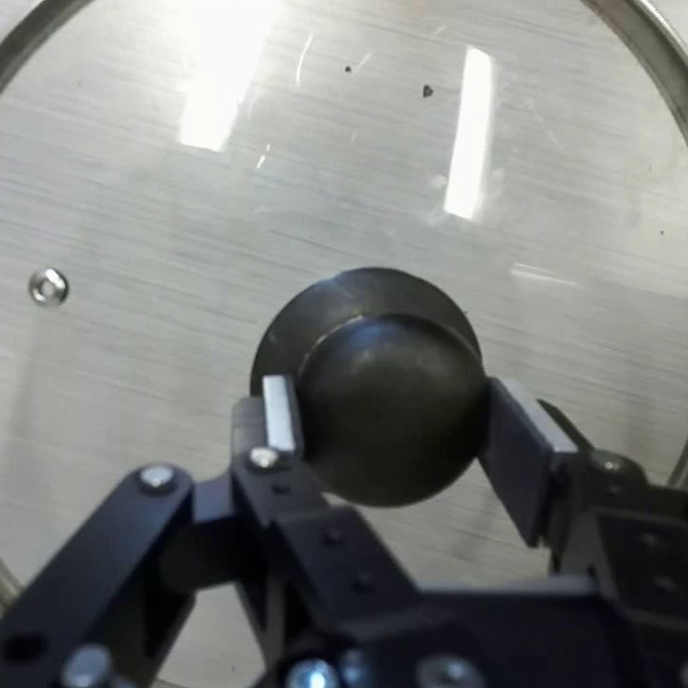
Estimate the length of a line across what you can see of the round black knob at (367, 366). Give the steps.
Real size ≈ 5.7 cm
Edge pixels: (307, 288), (454, 481)
Size in pixels = √((454 − 307)² + (481 − 288)²) = 243 px
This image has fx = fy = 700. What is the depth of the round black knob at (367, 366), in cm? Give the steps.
Distance from the camera = focal length × real size ÷ size in pixels = 700 × 5.7 ÷ 243 = 16.4 cm
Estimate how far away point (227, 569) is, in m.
0.120
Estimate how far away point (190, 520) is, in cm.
11.5
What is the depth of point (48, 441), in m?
0.277
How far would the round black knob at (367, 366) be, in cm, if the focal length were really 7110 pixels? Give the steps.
Distance from the camera = focal length × real size ÷ size in pixels = 7110 × 5.7 ÷ 243 = 166.8 cm
